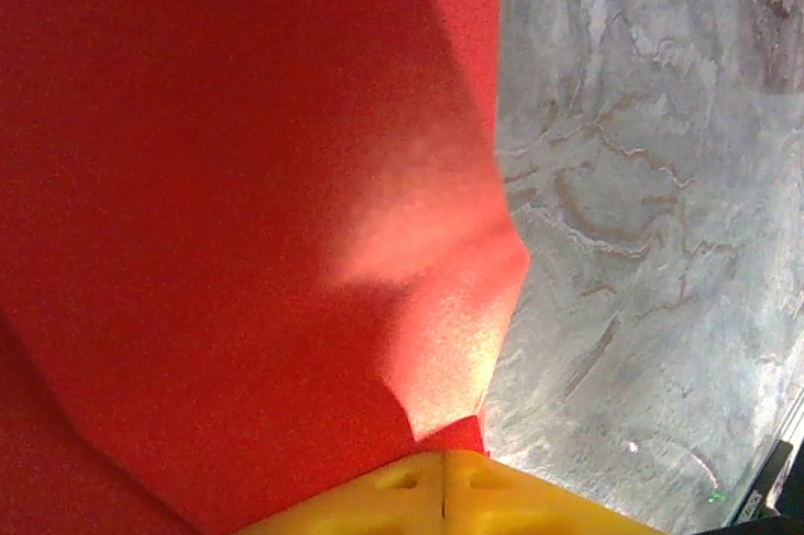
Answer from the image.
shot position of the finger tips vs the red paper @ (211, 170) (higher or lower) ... Lower.
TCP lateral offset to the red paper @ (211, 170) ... 2.1 centimetres left.
